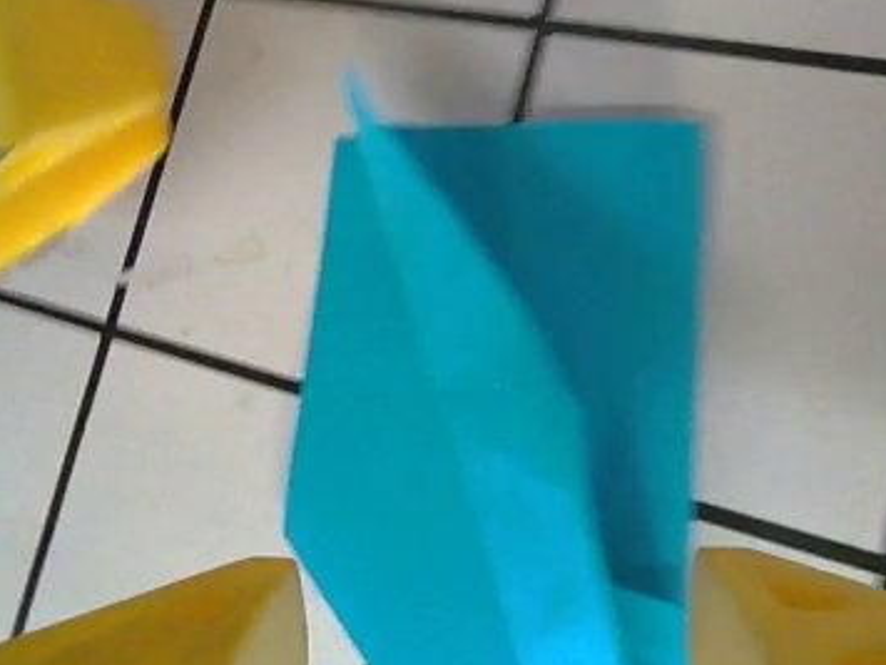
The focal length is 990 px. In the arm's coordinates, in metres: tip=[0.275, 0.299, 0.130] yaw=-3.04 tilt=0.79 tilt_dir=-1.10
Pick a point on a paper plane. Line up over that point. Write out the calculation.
Paper plane: pixel (498, 404)
Where the gripper would land: (694, 548)
Gap right in the image ≈ -0.034 m
Gap up in the image ≈ 0.030 m
Image right, in the arm's axes = (cos(yaw), sin(yaw)) = (cos(-3.04), sin(-3.04)) = (-0.995, -0.101)
Image up, in the arm's axes = (-sin(yaw), cos(yaw)) = (0.101, -0.995)
Move = gap right × image right + gap up × image up = -0.034 × (-0.995, -0.101) + 0.030 × (0.101, -0.995) = (0.037, -0.026) m
New position = tip + move = (0.275, 0.299) + (0.037, -0.026) = (0.312, 0.273) m
Distance to move = √(0.037² + (-0.026)²) = 0.045 m
Lined up before the move (within 0.02 m)? 0.045 ≥ 0.02, so no
